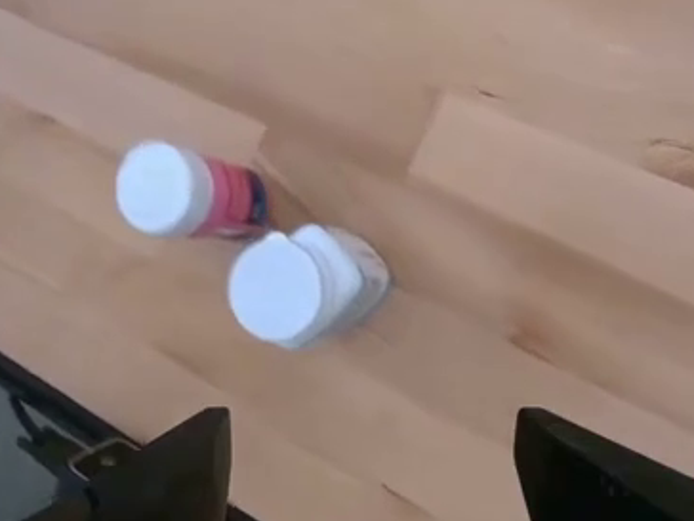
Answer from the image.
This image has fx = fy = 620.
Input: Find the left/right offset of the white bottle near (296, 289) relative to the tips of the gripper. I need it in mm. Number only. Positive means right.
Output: -21
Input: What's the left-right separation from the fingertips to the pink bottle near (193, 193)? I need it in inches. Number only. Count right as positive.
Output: -2.5
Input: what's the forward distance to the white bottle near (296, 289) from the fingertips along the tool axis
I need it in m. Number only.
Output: 0.127
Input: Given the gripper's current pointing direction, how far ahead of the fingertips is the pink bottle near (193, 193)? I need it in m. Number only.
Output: 0.161
